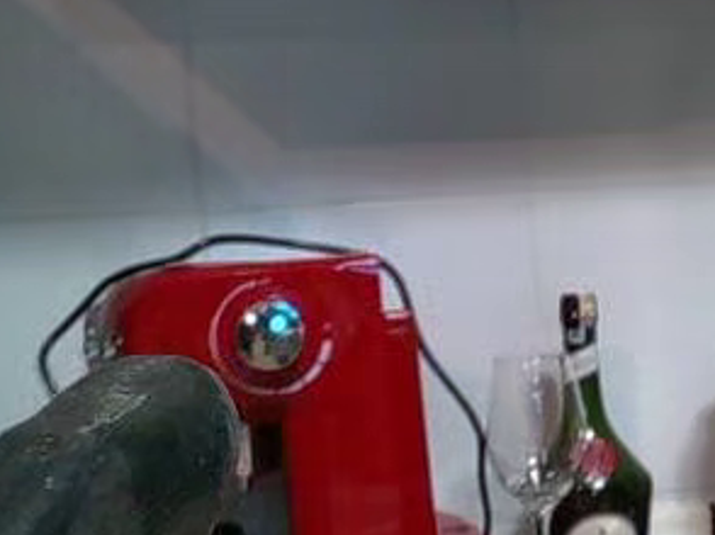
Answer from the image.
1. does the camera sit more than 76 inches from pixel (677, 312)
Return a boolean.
false
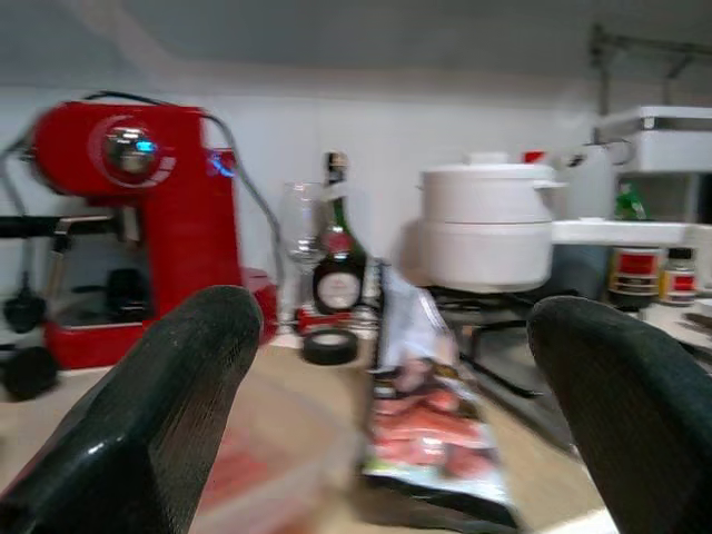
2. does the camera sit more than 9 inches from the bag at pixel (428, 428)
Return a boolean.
true
